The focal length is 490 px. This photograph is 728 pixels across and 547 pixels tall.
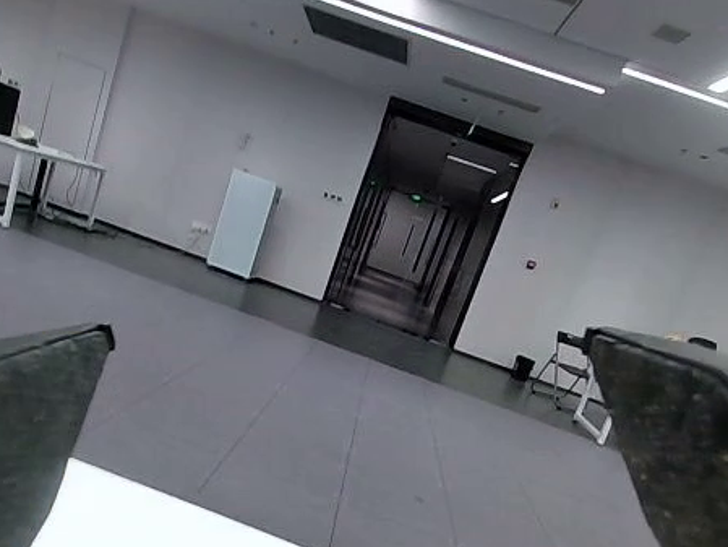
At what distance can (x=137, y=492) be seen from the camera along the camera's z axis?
429mm

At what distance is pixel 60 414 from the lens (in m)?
0.077

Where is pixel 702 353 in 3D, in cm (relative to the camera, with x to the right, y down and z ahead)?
(4.8, 1.1, 7.0)

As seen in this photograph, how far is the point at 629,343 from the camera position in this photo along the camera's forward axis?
81mm

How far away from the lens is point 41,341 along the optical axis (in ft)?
0.241

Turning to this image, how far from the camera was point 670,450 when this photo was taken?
0.071 m

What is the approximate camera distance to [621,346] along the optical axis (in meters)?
0.083

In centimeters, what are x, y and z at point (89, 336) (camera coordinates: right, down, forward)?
(-4.9, 1.1, 8.6)

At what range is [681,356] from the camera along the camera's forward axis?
0.070 m

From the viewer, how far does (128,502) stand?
41.4 centimetres

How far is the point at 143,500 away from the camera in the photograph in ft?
1.391

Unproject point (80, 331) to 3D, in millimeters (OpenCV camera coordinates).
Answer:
(-49, 10, 84)
